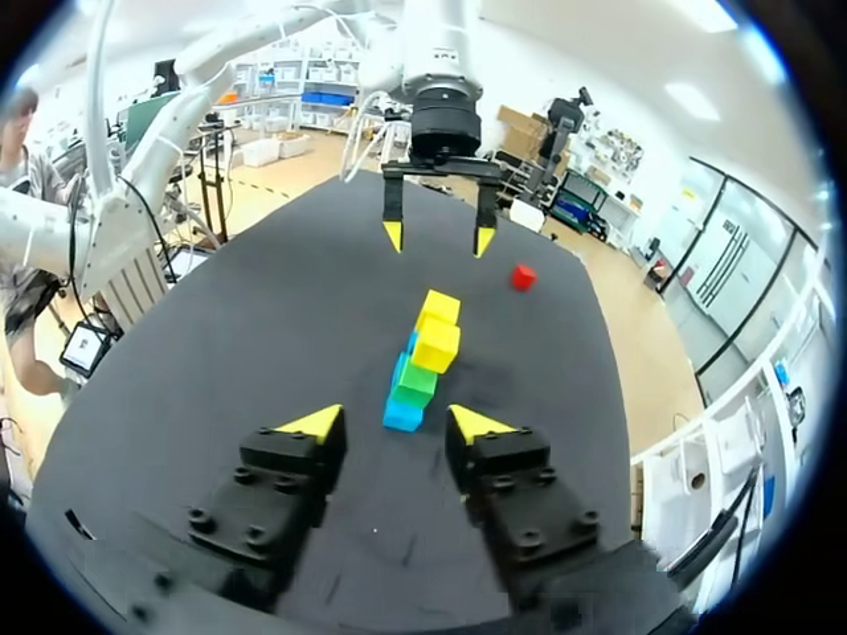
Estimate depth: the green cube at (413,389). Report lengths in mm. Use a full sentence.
From the viewpoint of this photo, the green cube at (413,389) is 217 mm away.

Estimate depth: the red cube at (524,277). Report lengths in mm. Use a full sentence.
From the viewpoint of this photo, the red cube at (524,277) is 445 mm away.

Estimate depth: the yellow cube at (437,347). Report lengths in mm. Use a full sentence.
From the viewpoint of this photo, the yellow cube at (437,347) is 213 mm away.

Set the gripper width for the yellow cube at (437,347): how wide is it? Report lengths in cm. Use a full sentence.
The real width of the yellow cube at (437,347) is roughly 3.2 cm.

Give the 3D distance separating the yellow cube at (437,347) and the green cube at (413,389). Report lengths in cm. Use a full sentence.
The vector from the yellow cube at (437,347) to the green cube at (413,389) has a length of 4.0 cm.

